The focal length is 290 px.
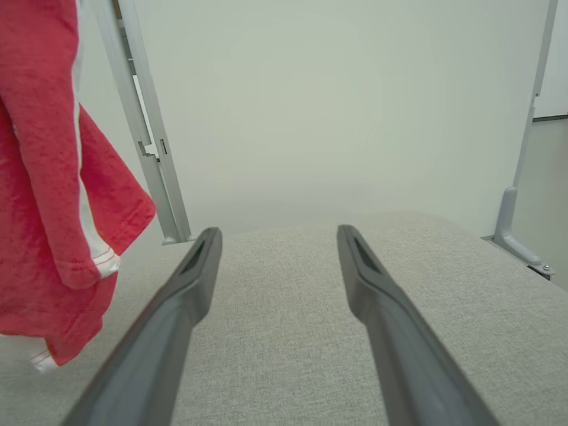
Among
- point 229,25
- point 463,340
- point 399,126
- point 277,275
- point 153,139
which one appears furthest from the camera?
point 399,126

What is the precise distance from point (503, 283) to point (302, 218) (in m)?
0.520

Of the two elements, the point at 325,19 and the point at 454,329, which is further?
the point at 325,19

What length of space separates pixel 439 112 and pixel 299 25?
0.412m

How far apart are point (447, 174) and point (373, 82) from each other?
33.9 centimetres

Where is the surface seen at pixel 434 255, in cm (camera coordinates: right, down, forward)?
(19.7, 5.6, 39.0)

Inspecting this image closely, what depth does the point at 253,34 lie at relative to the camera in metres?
0.631

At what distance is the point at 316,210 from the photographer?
32.01 inches

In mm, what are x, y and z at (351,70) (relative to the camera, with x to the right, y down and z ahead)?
(158, -333, 688)

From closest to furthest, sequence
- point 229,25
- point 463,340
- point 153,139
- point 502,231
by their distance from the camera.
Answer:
point 463,340
point 229,25
point 153,139
point 502,231

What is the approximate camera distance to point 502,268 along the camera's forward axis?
36.3cm

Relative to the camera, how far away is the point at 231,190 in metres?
0.757

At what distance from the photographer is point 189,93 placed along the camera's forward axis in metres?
0.656

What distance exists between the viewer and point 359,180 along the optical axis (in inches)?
31.40

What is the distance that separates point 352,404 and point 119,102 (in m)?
0.722

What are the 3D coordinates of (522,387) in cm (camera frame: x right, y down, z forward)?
(18.2, 13.3, 22.4)

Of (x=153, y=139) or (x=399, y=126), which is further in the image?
(x=399, y=126)

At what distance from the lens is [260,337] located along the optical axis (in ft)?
0.918

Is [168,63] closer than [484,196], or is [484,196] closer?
[168,63]

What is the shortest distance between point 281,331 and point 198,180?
0.536 m

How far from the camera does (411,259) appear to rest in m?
0.384

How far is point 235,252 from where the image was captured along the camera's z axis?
1.412 ft

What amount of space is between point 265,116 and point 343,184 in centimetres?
27.2
